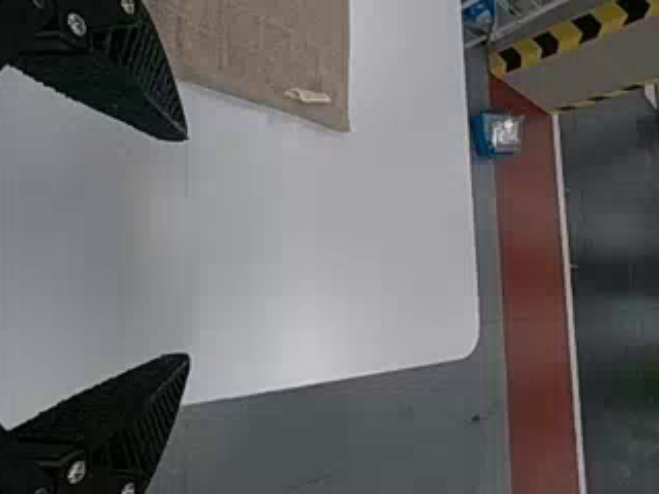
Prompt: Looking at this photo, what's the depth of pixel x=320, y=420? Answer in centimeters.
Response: 135.9 cm

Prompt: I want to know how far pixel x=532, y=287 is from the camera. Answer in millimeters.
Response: 2386 mm

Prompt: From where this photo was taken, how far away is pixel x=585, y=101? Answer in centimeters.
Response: 261.2 cm

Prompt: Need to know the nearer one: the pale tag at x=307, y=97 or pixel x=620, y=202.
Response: The pale tag at x=307, y=97

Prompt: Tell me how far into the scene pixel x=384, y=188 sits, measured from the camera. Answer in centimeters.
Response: 42.4 cm

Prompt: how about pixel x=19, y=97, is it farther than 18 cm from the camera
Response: Yes

